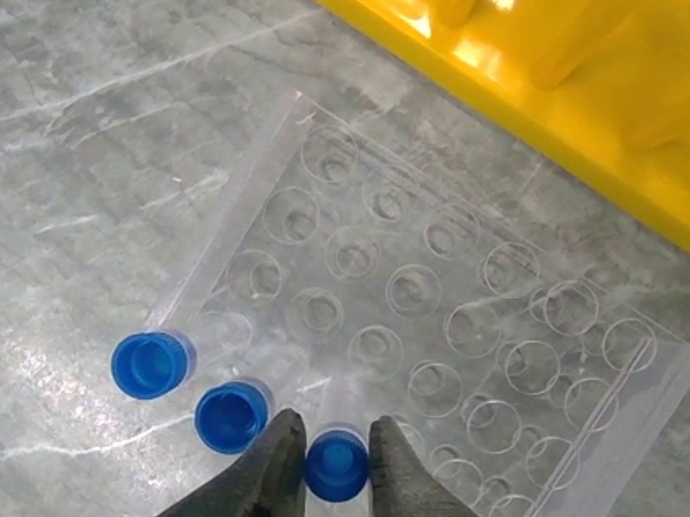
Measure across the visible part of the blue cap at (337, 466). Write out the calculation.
Real span ≈ 1.3 cm
Edges: (337, 429), (337, 501)
Span in pixels = 501 − 429 = 72 px
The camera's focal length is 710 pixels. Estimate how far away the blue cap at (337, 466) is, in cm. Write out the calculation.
Depth = focal length × real span ÷ span in pixels = 710 × 1.3 ÷ 72 = 12.8 cm
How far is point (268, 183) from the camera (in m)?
0.22
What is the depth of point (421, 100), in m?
0.21
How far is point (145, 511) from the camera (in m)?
0.22
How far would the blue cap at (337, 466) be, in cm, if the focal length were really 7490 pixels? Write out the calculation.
Depth = focal length × real span ÷ span in pixels = 7490 × 1.3 ÷ 72 = 135.2 cm
